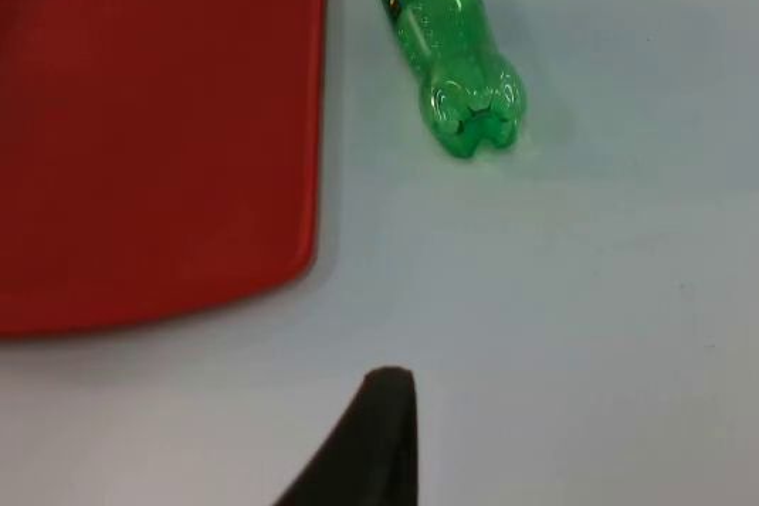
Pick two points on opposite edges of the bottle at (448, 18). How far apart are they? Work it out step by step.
Real size ~ 5.6 cm
Edges: (397, 37), (482, 6)
Size in pixels = sqrt((482 - 397)**2 + (37 - 6)**2) = 90 px
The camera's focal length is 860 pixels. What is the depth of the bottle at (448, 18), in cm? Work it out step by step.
Depth = focal length * real size / size in pixels = 860 * 5.6 / 90 = 53.5 cm
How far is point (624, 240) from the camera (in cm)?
47.3
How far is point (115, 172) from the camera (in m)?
0.526
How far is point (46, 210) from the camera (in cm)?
50.9
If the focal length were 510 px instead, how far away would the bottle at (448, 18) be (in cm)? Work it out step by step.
Depth = focal length * real size / size in pixels = 510 * 5.6 / 90 = 31.7 cm
